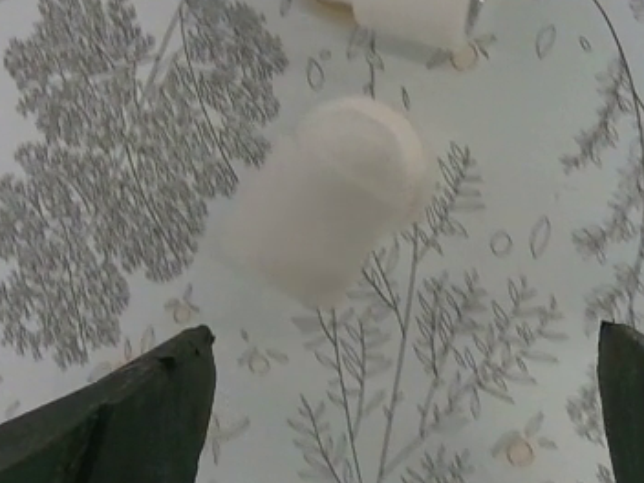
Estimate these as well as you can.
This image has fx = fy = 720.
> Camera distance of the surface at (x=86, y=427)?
Approximately 9.8 centimetres.
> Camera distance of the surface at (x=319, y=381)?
Approximately 22.0 centimetres.
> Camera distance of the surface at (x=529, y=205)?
Approximately 20.1 centimetres.
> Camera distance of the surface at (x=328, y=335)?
Approximately 21.8 centimetres.
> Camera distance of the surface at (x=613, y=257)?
Approximately 19.6 centimetres.
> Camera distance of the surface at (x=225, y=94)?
Approximately 22.2 centimetres.
